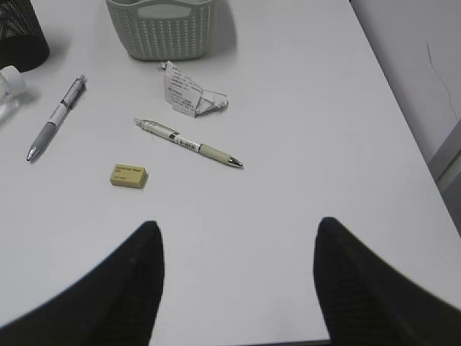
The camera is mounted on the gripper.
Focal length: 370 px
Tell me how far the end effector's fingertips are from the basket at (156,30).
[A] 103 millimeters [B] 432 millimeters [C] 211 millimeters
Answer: [B] 432 millimeters
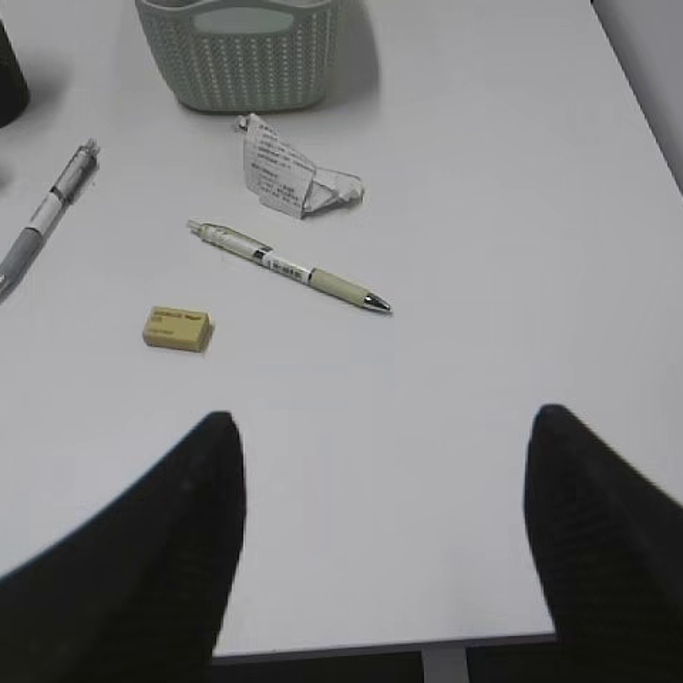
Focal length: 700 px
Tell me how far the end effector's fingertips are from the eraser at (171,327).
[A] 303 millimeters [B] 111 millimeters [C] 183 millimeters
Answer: [A] 303 millimeters
